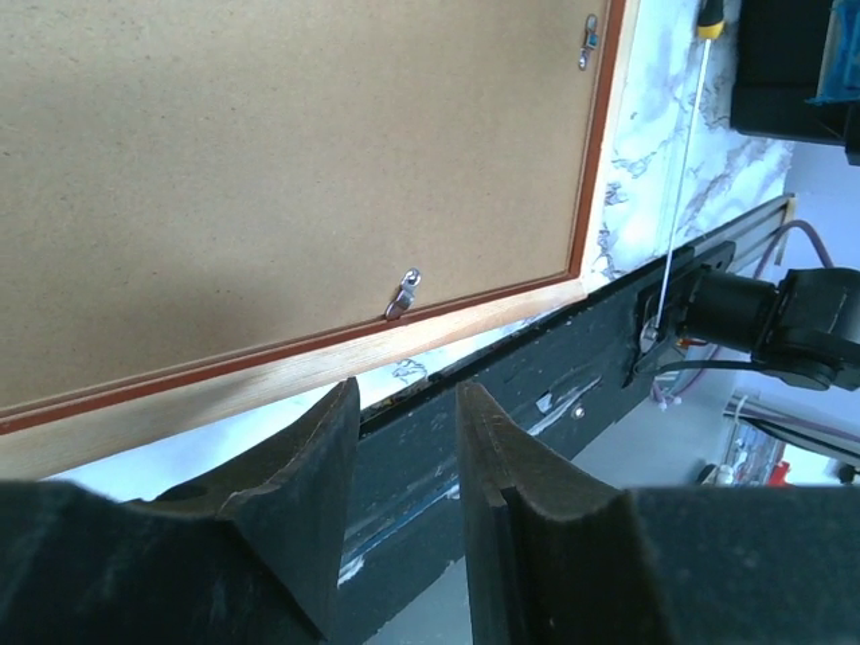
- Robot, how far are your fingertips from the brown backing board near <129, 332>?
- 7.7 cm
